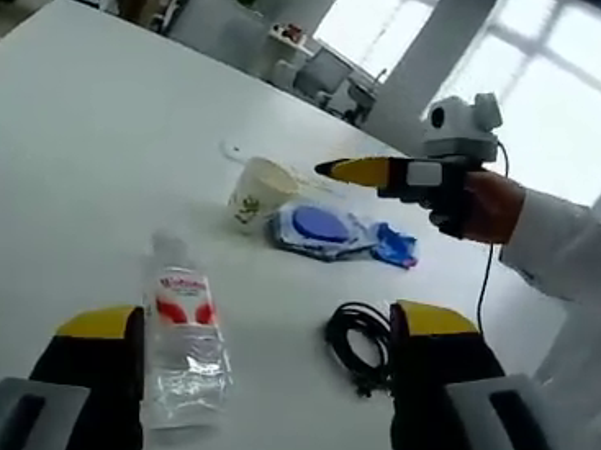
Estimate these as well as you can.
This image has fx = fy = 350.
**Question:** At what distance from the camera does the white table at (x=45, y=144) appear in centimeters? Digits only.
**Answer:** 30.9

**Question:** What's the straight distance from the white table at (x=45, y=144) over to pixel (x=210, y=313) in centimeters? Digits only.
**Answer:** 27.7

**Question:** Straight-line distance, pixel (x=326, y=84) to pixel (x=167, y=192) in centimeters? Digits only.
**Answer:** 301.5

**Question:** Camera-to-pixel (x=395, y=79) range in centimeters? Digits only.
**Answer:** 317.6

